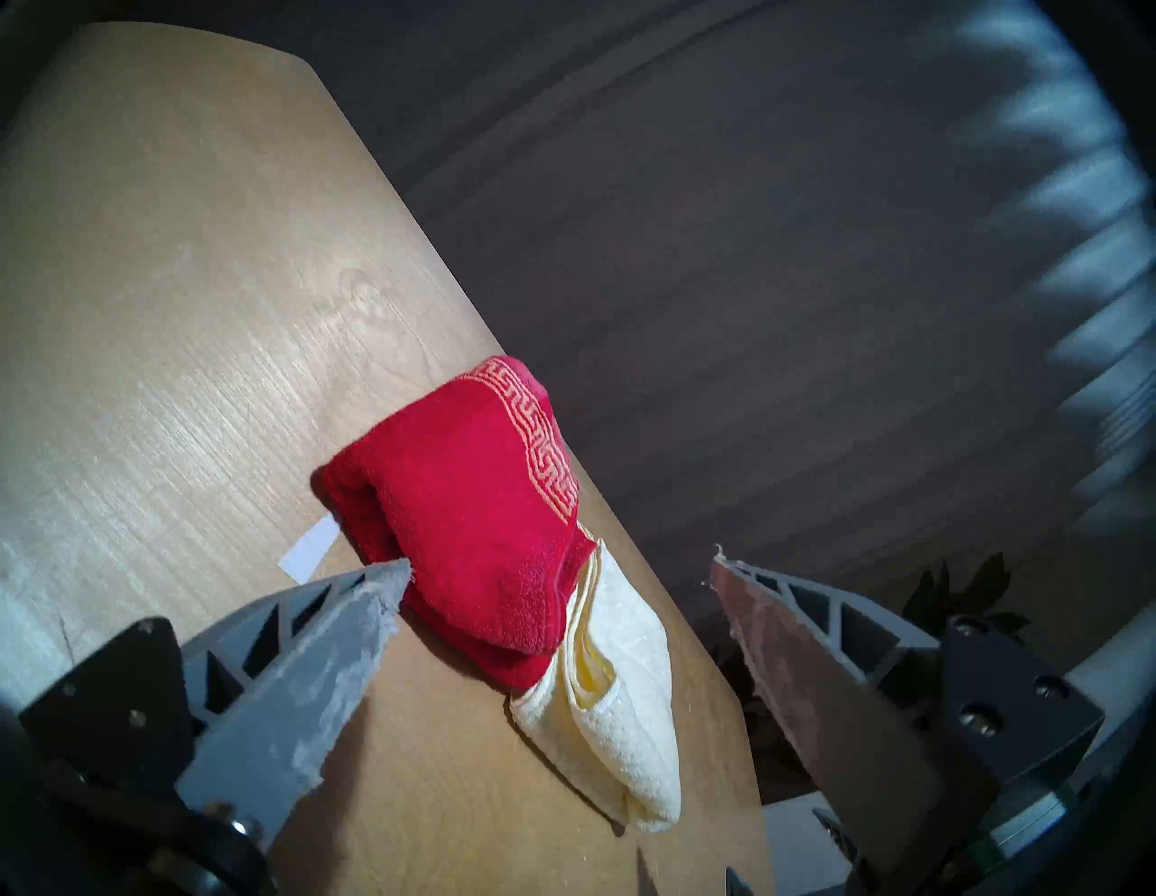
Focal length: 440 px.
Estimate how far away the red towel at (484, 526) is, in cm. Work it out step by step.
True size ≈ 14.5 cm
Edges: (411, 404), (557, 646)
Apparent size = √((557 - 411)² + (646 - 404)²) = 283 px
Distance = focal length · true size / apparent size = 440 · 14.5 / 283 = 22.5 cm
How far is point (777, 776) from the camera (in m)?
1.130
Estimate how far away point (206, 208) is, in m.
0.200
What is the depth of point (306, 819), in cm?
12.7
